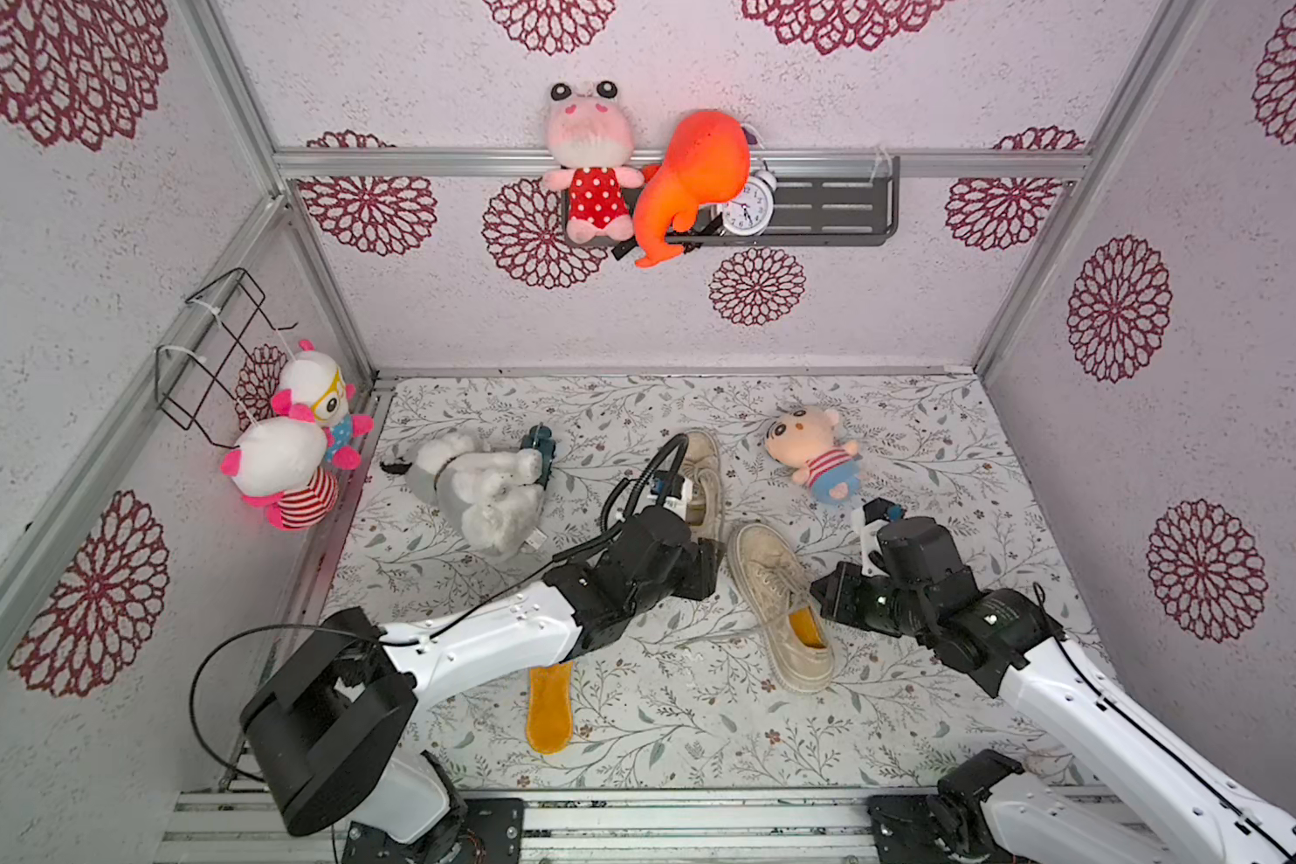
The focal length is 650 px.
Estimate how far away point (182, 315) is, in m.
0.783
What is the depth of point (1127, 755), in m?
0.464
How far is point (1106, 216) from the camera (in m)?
0.959
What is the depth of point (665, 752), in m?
0.817
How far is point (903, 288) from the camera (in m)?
1.151
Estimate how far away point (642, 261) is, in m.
0.878
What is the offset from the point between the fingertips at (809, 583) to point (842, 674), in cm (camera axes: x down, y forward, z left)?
14.0, 6.9, -6.2
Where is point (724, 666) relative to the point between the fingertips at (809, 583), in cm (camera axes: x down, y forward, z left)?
13.1, 7.7, 9.6
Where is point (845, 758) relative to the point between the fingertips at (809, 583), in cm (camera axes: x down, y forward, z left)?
22.0, 0.3, -4.7
